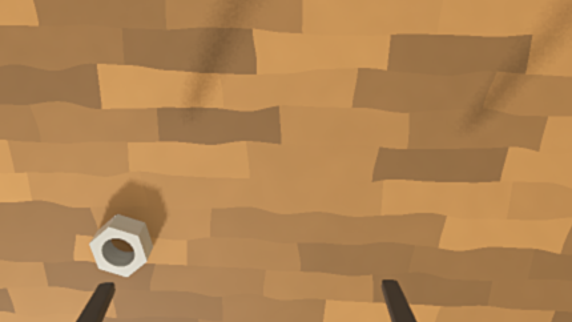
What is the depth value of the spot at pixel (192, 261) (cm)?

Roughly 21.1 centimetres

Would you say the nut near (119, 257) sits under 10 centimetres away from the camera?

No

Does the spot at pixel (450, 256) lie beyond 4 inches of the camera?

Yes

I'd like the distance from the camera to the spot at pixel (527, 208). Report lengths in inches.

Roughly 7.8 inches

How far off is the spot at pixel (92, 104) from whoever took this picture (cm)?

Roughly 18.7 centimetres

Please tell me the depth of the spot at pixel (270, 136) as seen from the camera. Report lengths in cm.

Roughly 19.0 centimetres

